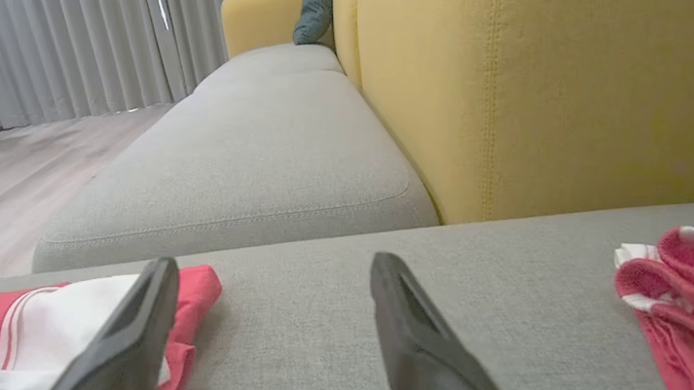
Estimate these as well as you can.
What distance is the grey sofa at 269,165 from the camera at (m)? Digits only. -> 0.683
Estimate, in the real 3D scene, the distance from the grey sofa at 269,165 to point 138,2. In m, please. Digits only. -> 3.388
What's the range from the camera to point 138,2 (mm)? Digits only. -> 3433
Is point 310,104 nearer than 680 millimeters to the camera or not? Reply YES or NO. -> NO
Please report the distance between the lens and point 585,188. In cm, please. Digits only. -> 54.2
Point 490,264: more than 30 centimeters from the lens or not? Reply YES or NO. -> YES
